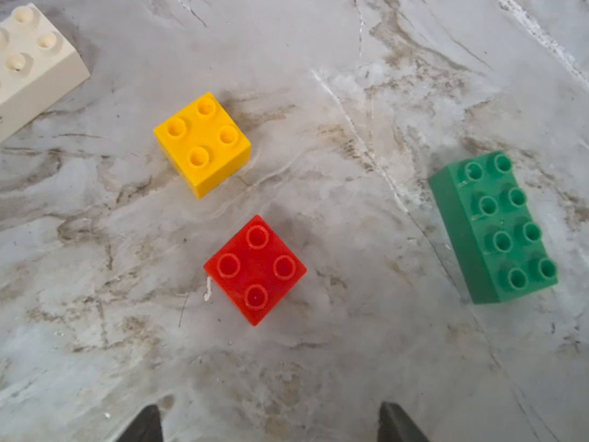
Would cropping away the right half of this picture keep the long dark green brick at [493, 227] in view? Return JSON. -> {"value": "no"}
Is it wrong to say that the long dark green brick at [493, 227] sits left of the red brick at [256, 269] from the camera's point of view? Return JSON. -> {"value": "yes"}
In top-left-origin pixel coordinates, is the y of the long dark green brick at [493, 227] minus the y of the yellow brick at [202, 142] positive or negative? Return JSON. -> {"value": "positive"}
